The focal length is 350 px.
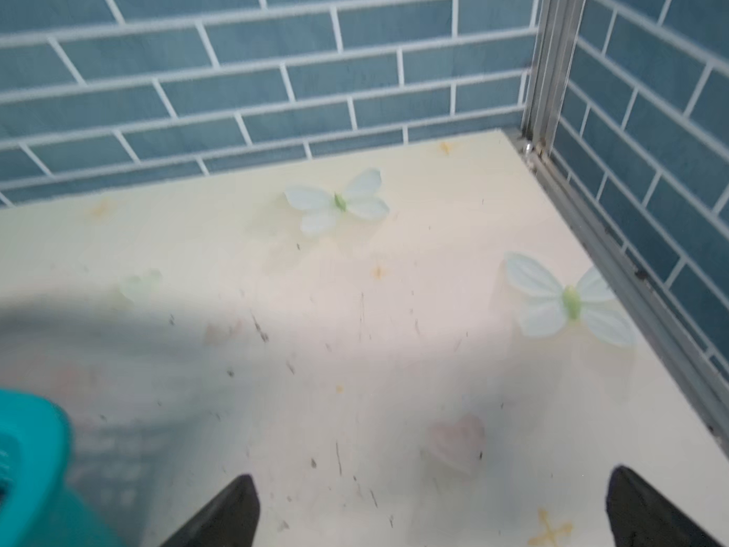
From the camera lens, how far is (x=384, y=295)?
0.292 m

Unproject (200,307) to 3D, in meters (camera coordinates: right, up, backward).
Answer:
(-0.129, -0.027, -0.316)

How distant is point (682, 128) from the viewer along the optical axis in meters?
0.245

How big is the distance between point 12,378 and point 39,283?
0.311 ft

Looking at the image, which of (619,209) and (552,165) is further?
(552,165)

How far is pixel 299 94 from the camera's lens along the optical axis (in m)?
0.413

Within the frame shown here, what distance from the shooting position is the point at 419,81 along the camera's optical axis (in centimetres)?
40.7

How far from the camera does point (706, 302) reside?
24.6 centimetres

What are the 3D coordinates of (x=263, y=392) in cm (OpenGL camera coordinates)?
(-6.6, -7.7, -25.7)

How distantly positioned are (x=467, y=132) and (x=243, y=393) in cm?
38.4

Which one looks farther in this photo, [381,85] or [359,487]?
[381,85]

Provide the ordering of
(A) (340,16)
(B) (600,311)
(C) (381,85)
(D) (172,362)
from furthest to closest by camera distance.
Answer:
(C) (381,85)
(A) (340,16)
(D) (172,362)
(B) (600,311)

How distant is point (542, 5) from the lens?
1.179 feet

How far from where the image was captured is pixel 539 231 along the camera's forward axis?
1.011 feet

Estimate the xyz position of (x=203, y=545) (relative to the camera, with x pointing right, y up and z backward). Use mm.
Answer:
(-31, -51, -76)

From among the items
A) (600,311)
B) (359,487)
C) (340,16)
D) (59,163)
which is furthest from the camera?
(59,163)

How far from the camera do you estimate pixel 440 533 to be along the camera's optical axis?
0.605 ft

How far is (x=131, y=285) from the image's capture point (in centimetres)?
34.5

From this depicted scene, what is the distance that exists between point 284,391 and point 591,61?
414 millimetres

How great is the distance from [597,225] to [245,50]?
16.00 inches

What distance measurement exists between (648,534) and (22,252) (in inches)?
19.99

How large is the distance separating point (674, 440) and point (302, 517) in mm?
226
